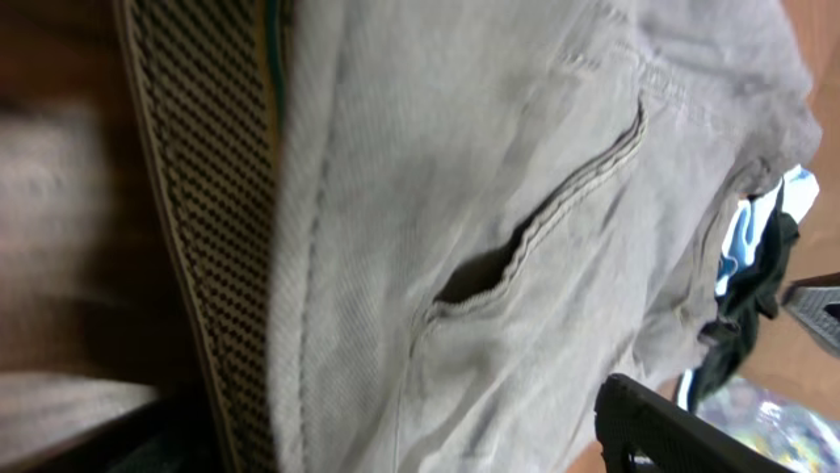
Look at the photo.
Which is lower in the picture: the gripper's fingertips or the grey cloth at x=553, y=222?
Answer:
The gripper's fingertips.
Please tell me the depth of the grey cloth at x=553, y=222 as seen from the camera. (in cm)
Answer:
16.6 cm.
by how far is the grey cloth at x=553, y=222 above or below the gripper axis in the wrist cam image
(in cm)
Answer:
Up 0.4 cm.
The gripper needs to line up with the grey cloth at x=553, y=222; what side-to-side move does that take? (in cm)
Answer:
Right 5.2 cm.
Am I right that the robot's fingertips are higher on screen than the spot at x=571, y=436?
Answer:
Yes.
